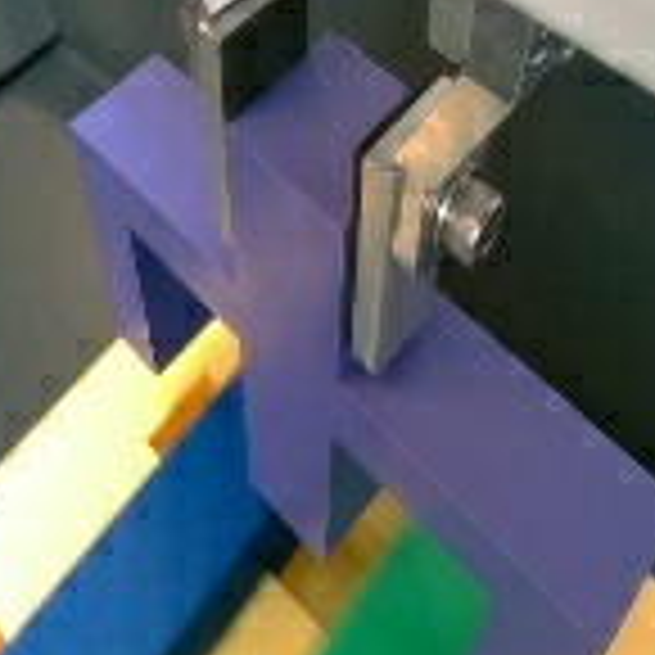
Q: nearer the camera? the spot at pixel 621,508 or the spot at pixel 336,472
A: spot at pixel 621,508
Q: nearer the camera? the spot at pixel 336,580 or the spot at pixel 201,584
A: spot at pixel 201,584
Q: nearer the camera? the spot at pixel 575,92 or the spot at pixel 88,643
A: spot at pixel 88,643
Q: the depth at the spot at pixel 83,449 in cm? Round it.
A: 26
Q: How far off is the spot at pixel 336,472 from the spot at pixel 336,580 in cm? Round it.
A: 8
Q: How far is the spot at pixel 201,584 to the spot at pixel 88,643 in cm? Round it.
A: 3
